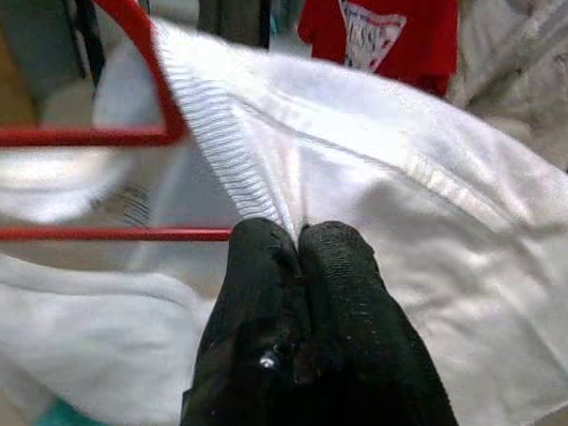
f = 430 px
point (433, 267) vs point (250, 217) depth delta (inches) ... 1.9
lens-to-point (236, 181) distance (inches) ... 4.0
point (412, 232) depth (inches) ... 5.1
